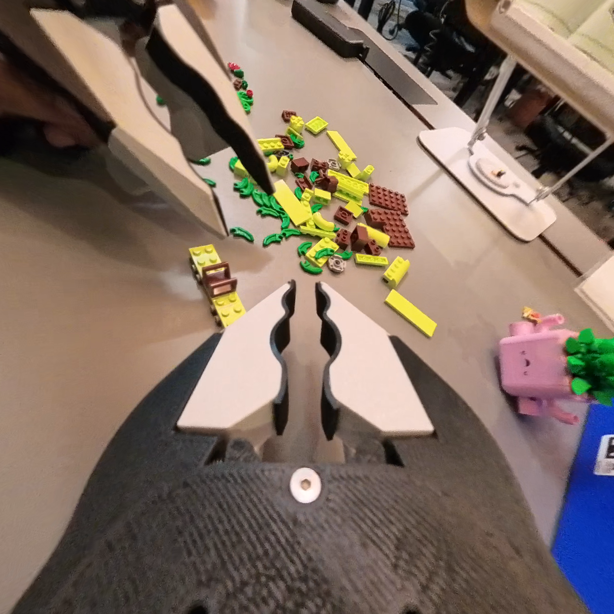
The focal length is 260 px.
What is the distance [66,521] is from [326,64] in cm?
57.6

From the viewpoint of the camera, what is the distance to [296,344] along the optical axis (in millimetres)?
175

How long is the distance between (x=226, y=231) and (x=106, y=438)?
0.395 feet

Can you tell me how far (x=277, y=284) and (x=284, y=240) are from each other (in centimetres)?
4.5

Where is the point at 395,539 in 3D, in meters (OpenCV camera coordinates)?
(0.015, 0.039, 0.043)

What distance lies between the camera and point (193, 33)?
0.142m

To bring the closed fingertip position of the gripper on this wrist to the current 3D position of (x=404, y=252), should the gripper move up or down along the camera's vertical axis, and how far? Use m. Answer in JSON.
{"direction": "up", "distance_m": 0.040}

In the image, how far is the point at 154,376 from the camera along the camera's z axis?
140 millimetres

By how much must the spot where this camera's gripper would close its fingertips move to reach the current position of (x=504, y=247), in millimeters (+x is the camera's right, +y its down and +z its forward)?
(249, -60, 173)

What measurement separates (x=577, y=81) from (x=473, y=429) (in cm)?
37.4

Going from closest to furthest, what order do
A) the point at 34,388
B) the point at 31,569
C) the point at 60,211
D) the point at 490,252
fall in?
the point at 31,569
the point at 34,388
the point at 60,211
the point at 490,252

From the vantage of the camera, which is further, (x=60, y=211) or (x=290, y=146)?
(x=290, y=146)

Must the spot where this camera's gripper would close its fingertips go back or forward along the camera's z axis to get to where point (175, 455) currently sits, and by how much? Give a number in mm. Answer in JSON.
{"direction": "back", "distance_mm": 95}

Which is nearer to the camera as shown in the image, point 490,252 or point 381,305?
point 381,305

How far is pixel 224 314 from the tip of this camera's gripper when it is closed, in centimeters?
5.4

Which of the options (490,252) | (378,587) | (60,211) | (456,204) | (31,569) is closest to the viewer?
(378,587)

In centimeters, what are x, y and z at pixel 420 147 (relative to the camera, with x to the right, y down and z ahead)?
(16.8, -23.7, 38.2)

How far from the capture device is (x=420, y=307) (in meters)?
0.230

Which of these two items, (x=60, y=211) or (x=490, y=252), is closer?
(x=60, y=211)

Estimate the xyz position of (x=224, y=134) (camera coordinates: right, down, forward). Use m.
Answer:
(-0.052, -0.109, 0.162)

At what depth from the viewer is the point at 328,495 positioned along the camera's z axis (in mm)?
49

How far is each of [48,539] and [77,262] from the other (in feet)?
0.440

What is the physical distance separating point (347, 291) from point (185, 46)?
176 mm

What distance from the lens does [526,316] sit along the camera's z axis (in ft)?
0.881

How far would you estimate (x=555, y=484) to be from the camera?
19.0cm

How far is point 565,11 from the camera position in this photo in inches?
9.66

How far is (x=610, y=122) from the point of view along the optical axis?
0.802 ft
